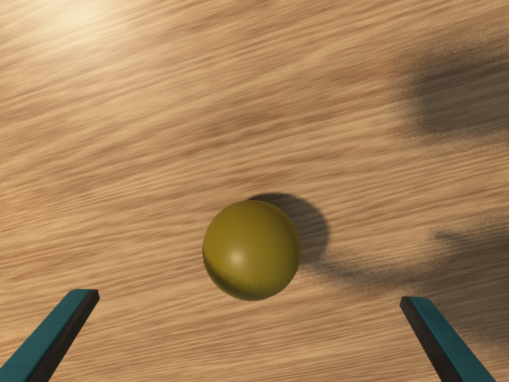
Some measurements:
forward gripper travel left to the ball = 0.023 metres.
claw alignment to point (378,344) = Right 0.077 metres / down 0.097 metres.
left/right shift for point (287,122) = Right 0.016 metres.
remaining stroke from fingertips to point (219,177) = 0.064 metres.
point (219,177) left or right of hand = Left.
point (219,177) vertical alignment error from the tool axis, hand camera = Up 0.013 metres.
